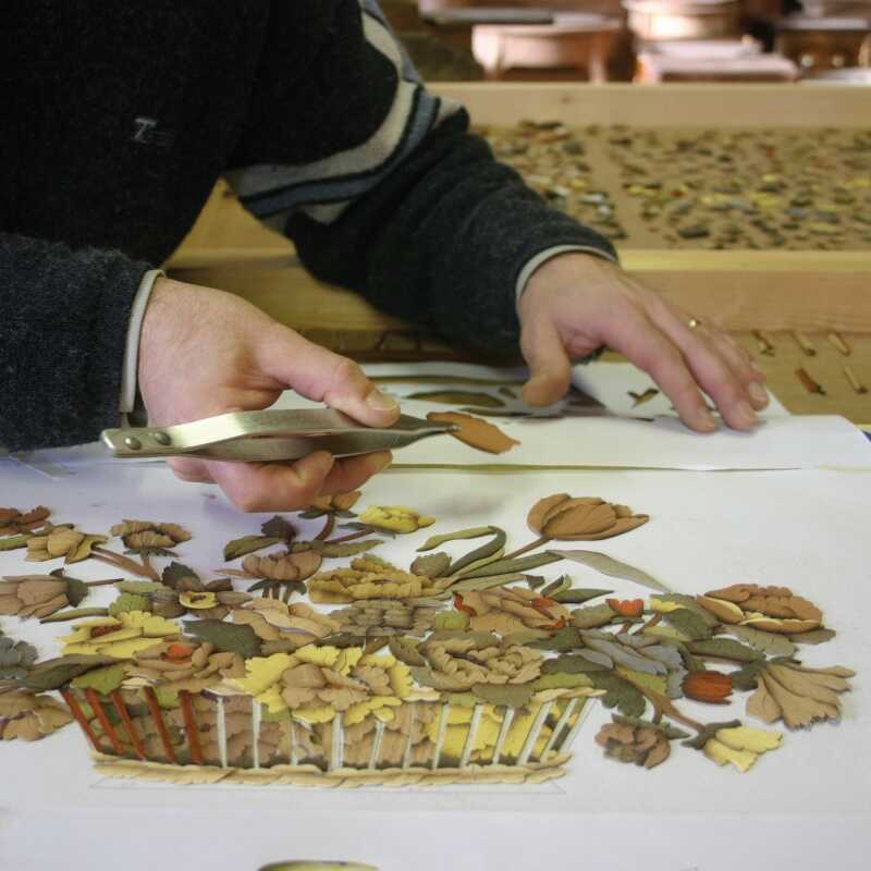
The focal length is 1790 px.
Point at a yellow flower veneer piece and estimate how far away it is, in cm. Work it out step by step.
Position in the image: (740, 746)
Endpoints: (704, 751), (782, 737)
Span in the image = √((782 − 704)² + (751 − 737)²) = 79 px
True span ≈ 3.4 cm
Distance from the camera = focal length × true span ÷ span in the image = 1790 × 3.4 ÷ 79 = 77.0 cm
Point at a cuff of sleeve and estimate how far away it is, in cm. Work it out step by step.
Position in the image: (135, 341)
Endpoints: (125, 421), (149, 270)
Span in the image = √((149 − 125)² + (421 − 270)²) = 153 px
True span ≈ 8.2 cm
Distance from the camera = focal length × true span ÷ span in the image = 1790 × 8.2 ÷ 153 = 95.9 cm
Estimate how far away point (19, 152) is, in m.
1.17
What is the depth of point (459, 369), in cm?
123.4
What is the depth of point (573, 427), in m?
1.11
